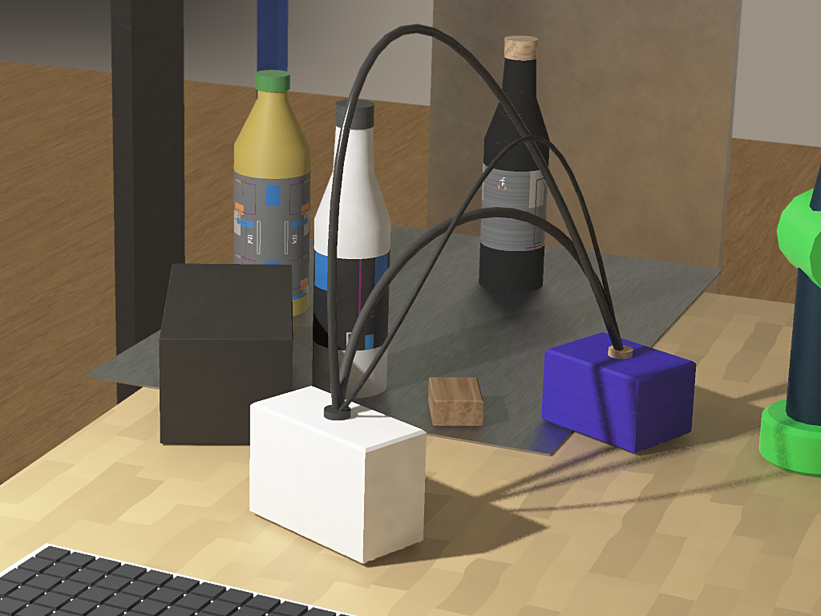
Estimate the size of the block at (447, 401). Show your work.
Physical span ≈ 4.2 cm
Endpoints: (428, 401), (483, 401)
Span in the image = 483 - 428 = 55 px
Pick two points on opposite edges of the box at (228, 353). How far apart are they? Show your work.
Physical span ≈ 9.7 cm
Endpoints: (159, 353), (292, 353)
Span in the image = 292 - 159 = 133 px
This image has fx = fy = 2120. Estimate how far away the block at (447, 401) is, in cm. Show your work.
Distance = focal length * physical span / span in the image = 2120 * 4.2 / 55 = 161.9 cm
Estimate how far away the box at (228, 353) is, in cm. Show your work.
Distance = focal length * physical span / span in the image = 2120 * 9.7 / 133 = 154.6 cm
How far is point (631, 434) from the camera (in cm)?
157.7
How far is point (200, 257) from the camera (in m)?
4.926
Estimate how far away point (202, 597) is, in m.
1.293
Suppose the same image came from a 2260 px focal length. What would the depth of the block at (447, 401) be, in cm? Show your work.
Distance = focal length * physical span / span in the image = 2260 * 4.2 / 55 = 172.6 cm
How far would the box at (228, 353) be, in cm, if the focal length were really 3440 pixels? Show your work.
Distance = focal length * physical span / span in the image = 3440 * 9.7 / 133 = 250.9 cm
